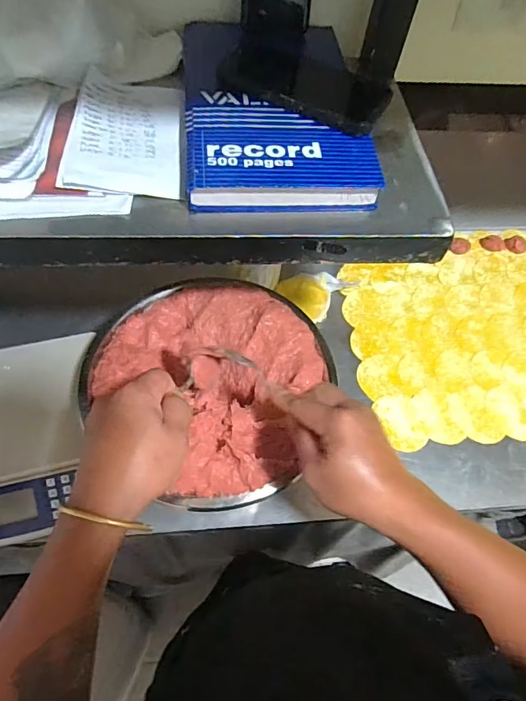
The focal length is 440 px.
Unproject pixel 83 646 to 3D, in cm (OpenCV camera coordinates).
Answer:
(-11.9, 19.7, 29.4)

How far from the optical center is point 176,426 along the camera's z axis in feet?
1.148

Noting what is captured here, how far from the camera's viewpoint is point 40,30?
1.288 ft

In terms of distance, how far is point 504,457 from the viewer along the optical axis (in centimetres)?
61.6

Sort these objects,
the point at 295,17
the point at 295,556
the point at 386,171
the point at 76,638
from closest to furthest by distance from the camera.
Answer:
the point at 76,638 < the point at 386,171 < the point at 295,17 < the point at 295,556

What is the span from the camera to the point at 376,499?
34.6 centimetres

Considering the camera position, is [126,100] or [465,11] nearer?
[126,100]

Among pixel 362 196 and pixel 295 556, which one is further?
pixel 295 556

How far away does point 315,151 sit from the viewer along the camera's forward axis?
0.407 m

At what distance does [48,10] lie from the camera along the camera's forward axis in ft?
1.262

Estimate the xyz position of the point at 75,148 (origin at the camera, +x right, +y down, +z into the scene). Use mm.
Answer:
(-171, -184, 402)

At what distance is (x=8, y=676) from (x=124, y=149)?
0.418 meters

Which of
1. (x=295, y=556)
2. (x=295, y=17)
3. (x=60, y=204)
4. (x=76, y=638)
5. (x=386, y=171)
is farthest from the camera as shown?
(x=295, y=556)

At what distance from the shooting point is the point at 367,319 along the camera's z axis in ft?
2.357

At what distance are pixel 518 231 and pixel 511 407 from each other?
15.04 inches

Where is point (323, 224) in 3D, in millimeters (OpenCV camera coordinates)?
(56, -117, 412)

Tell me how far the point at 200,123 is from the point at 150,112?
76mm

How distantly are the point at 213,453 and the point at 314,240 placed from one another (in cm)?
22.7

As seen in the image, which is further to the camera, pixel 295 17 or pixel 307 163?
pixel 295 17

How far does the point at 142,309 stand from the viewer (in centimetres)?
56.0

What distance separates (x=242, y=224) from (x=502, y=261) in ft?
1.991

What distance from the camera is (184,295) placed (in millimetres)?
553

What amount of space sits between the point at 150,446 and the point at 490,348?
1.936 ft
